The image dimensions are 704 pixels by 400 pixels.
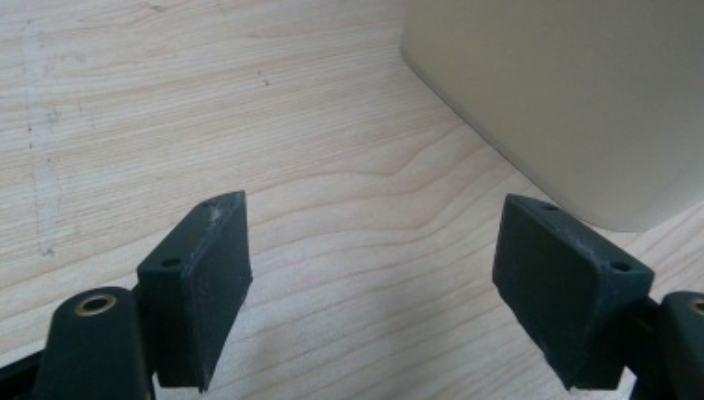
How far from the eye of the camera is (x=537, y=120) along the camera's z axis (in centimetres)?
14.3

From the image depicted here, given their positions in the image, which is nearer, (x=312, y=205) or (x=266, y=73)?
(x=312, y=205)

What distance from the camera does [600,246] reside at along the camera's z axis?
7.6 centimetres

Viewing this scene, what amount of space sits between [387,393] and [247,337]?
4.2 cm

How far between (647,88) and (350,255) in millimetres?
95

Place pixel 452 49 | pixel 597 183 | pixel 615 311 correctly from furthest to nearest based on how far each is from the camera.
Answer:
pixel 452 49 → pixel 597 183 → pixel 615 311

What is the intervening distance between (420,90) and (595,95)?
77 mm

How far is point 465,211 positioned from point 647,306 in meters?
0.08

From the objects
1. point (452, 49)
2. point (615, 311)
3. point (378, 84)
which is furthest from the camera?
point (378, 84)

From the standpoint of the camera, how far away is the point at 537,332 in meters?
0.08

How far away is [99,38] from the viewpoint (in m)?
0.20

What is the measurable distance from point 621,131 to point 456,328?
0.07 metres

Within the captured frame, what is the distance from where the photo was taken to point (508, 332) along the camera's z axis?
121 millimetres

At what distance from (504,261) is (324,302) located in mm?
54

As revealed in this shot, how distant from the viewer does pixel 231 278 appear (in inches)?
3.41

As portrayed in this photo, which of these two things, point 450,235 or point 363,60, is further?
point 363,60

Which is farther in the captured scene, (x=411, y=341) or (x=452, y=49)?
(x=452, y=49)

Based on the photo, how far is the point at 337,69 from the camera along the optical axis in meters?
0.19

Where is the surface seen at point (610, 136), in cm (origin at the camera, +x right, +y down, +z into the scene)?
(7.7, -1.9, 12.4)

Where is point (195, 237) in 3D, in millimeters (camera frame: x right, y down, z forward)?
(-30, 7, 75)

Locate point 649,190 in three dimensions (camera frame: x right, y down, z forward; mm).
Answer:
(91, -3, 127)

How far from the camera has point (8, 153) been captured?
150 mm

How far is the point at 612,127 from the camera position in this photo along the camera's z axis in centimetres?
12.2
